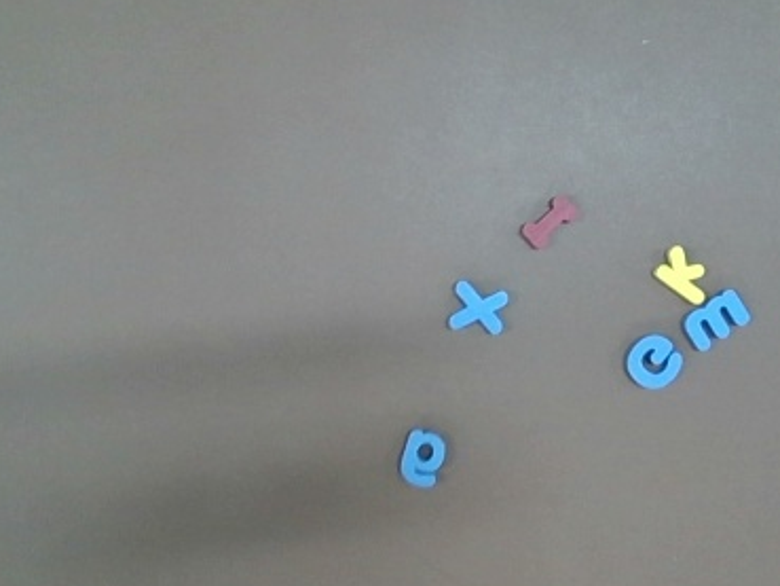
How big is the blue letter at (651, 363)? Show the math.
Actual size ≈ 3.2 cm
Endpoints: (634, 381), (672, 343)
Size in the image = √((672 - 634)² + (381 - 343)²) = 54 px
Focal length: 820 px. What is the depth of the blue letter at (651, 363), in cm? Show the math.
Distance = focal length · actual size / size in the image = 820 · 3.2 / 54 = 48.6 cm
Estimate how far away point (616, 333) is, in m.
0.494
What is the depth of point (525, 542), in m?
0.511
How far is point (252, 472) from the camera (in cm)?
49.7
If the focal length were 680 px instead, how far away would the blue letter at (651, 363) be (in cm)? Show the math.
Distance = focal length · actual size / size in the image = 680 · 3.2 / 54 = 40.3 cm
